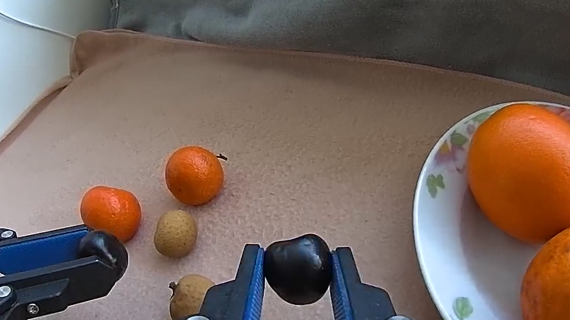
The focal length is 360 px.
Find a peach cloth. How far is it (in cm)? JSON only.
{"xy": [327, 141], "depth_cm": 24.0}
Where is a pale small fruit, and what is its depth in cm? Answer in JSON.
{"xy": [175, 230], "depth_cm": 18.6}
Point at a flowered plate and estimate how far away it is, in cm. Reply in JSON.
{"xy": [472, 265], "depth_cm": 15.2}
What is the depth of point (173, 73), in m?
0.34
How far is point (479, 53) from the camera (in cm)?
22.3
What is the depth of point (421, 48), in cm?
24.1
